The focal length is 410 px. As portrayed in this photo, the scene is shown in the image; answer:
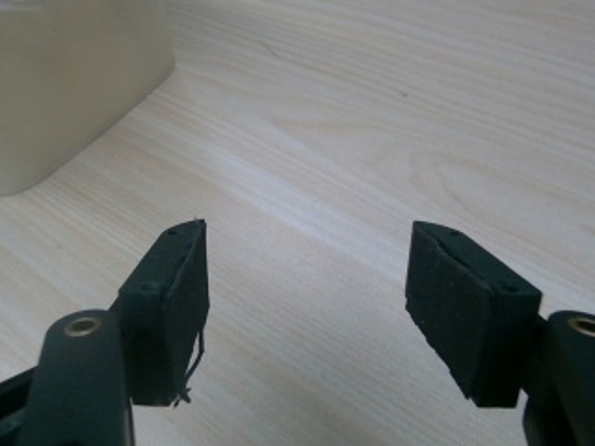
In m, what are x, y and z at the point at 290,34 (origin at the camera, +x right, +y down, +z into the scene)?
(-0.004, -0.124, 0.264)

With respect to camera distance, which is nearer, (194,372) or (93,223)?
(194,372)

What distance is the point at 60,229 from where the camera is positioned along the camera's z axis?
0.180m

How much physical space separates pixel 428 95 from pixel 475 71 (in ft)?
0.121

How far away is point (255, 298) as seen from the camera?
0.163 metres

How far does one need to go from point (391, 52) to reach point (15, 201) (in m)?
0.226

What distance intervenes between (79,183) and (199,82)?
0.092 metres

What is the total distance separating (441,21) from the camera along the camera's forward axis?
0.891 feet

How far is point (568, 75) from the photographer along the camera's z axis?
24.0cm

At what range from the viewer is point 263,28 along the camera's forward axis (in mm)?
268

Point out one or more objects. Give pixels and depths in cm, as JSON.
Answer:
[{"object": "bin", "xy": [19, 84], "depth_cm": 16.3}]

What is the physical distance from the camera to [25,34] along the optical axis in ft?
0.505

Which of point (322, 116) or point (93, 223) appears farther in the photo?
point (322, 116)

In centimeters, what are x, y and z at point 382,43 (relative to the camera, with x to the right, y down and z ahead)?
(5.3, -11.3, 25.8)

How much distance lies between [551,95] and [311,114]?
0.133m

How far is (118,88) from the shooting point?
8.26 inches

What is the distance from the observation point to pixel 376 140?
212mm

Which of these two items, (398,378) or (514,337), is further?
(398,378)
